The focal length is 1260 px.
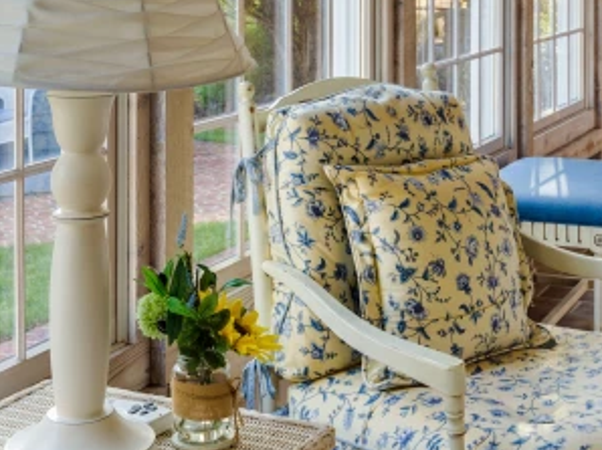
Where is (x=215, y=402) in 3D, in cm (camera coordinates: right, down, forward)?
(-12, 25, 184)

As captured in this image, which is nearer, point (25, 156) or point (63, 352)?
point (63, 352)

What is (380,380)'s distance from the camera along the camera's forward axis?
2.31 metres

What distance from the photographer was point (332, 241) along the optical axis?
7.91 ft

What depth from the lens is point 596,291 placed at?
3.16 metres

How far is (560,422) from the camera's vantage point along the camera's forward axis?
2.09 metres

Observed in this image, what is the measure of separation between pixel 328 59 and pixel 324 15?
5.0 inches

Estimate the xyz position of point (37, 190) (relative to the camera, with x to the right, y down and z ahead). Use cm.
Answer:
(-50, -7, 247)

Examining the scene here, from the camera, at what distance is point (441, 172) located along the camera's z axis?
8.12 ft

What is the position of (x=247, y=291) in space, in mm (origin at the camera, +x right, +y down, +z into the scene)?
(-128, 160, 3138)

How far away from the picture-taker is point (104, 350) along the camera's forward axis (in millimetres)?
1804

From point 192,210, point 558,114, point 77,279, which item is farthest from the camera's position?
point 558,114

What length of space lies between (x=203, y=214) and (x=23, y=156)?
2.10 ft

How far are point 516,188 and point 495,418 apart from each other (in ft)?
6.02

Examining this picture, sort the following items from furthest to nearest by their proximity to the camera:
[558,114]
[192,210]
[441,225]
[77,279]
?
1. [558,114]
2. [192,210]
3. [441,225]
4. [77,279]

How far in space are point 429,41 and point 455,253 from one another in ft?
6.54

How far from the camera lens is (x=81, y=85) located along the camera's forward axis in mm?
1545

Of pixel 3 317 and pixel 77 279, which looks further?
pixel 3 317

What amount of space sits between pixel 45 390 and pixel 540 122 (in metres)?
3.66

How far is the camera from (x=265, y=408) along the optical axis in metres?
2.45

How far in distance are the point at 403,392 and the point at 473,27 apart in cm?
265

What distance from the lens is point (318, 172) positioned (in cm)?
241

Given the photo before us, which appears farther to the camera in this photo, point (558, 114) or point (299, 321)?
point (558, 114)
